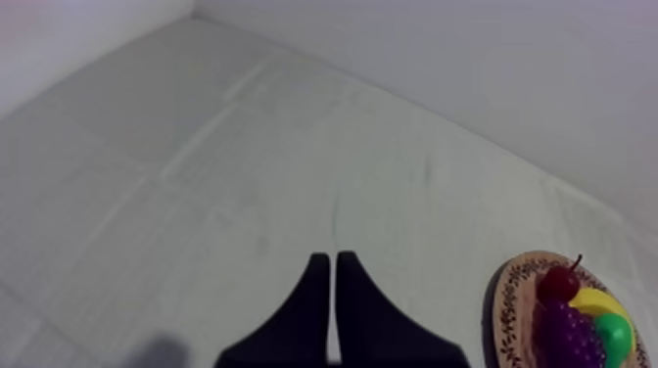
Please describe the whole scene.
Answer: The photo looks across a mostly empty, pale grey surface with plain walls behind it. In the lower right there is a brown item with a dark patterned rim, holding red, yellow, purple and green things that look like fruit. Two black gripper fingers reach in from the bottom edge.
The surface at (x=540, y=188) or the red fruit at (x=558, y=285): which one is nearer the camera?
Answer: the red fruit at (x=558, y=285)
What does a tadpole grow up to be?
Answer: A tadpole grows up to be a frog or a toad.
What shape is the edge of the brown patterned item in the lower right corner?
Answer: Its edge is curved and rounded.
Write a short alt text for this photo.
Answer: A black gripper above a pale surface, with colourful fruit-like items on a patterned brown board at the lower right.
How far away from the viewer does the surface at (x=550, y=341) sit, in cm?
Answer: 29.9 centimetres
